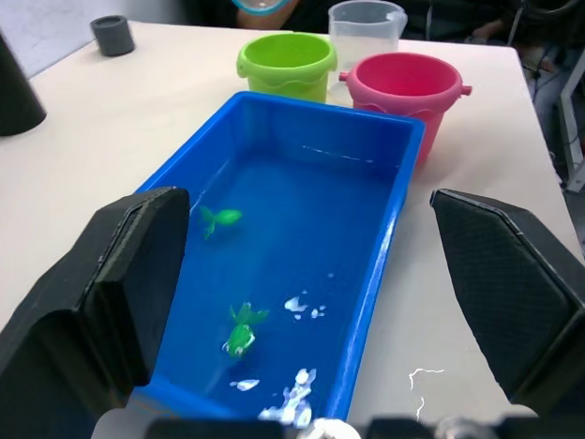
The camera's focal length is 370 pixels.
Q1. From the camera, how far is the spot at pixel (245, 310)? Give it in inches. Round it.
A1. 10 in

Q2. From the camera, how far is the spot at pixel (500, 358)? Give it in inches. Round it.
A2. 3 in

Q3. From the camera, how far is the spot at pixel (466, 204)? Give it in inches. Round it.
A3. 3 in

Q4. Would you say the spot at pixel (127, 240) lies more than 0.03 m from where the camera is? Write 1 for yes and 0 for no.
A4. 1

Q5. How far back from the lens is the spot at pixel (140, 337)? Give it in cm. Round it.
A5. 7 cm

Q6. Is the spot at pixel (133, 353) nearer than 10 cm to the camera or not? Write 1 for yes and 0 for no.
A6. 1

